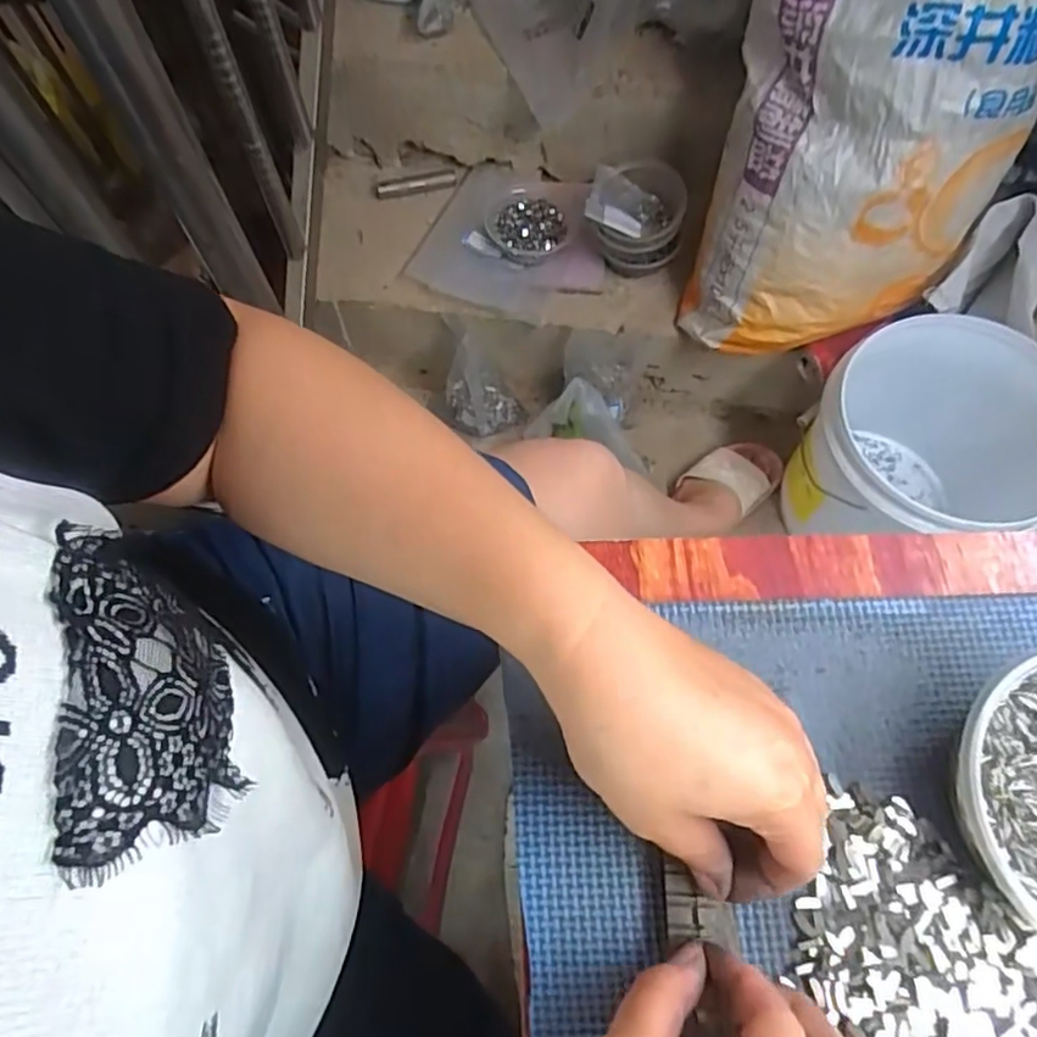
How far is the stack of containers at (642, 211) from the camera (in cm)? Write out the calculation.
Edge pixels: (635, 161), (635, 277)
Physical span ≈ 15.0 cm
Apparent span = 277 − 161 = 116 px
Focal length ≈ 710 px
Depth = focal length × physical span ÷ apparent span = 710 × 15.0 ÷ 116 = 91.8 cm
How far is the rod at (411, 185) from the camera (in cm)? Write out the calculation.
Edge pixels: (373, 192), (459, 176)
Physical span ≈ 12.7 cm
Apparent span = √((459 − 373)² + (192 − 176)²) = 87 px
Depth = focal length × physical span ÷ apparent span = 710 × 12.7 ÷ 87 = 103.6 cm
